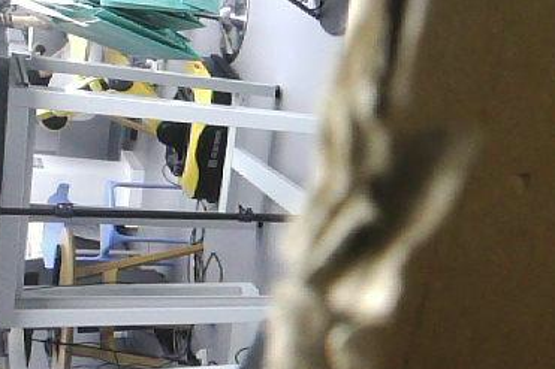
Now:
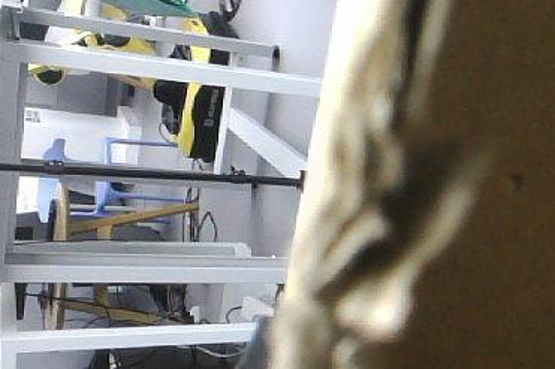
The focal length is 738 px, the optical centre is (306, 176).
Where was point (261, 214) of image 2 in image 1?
[267, 252]
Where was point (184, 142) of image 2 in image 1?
[188, 183]
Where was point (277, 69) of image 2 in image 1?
[279, 108]
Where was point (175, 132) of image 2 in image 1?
[179, 173]
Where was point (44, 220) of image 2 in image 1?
[49, 265]
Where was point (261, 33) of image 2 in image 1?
[262, 74]
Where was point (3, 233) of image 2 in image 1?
[13, 278]
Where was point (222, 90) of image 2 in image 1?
[225, 130]
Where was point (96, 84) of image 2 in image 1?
[98, 129]
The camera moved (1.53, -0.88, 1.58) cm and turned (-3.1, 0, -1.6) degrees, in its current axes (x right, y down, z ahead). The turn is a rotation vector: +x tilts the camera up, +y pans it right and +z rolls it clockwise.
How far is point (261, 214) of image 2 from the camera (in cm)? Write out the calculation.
Match in image 1: (267, 252)
Lens distortion: small
Without the rotation = (267, 252) rotated by (3.1, 0, 1.6) degrees = (266, 211)
Disparity in x = 266 - 261 = 5 px, too small to triangulate
Depth by eye: about 301.2 cm
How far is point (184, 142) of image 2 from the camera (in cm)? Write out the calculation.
Match in image 1: (188, 183)
Lens distortion: small
Without the rotation = (188, 183) rotated by (3.1, 0, 1.6) degrees = (188, 140)
Disparity in x = 188 - 184 = 4 px, too small to triangulate
Depth by eye: about 348.1 cm
